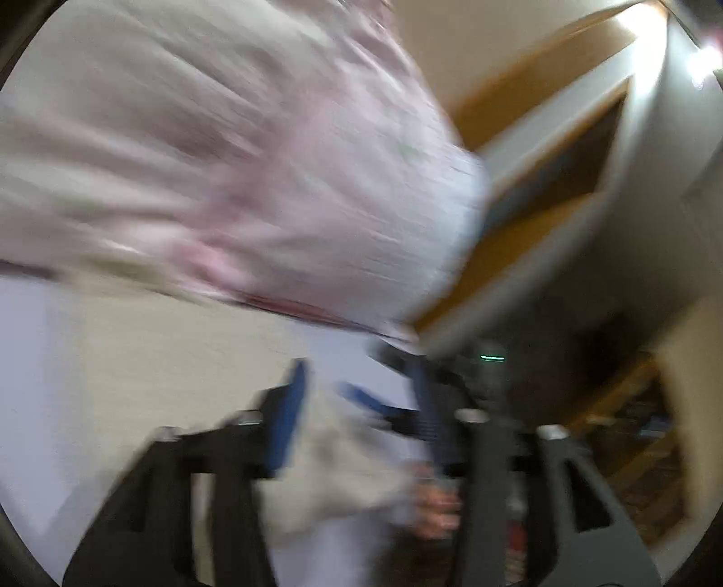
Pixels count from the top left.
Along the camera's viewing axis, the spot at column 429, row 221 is 14.2 inches out.
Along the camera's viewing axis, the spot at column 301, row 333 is 14.5 inches out.
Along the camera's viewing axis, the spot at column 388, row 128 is 10.6 inches out.
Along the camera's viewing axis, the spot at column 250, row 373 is 9.7 inches out.
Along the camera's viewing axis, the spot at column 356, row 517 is 8.2 inches out.
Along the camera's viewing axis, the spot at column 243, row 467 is 2.3 inches out.
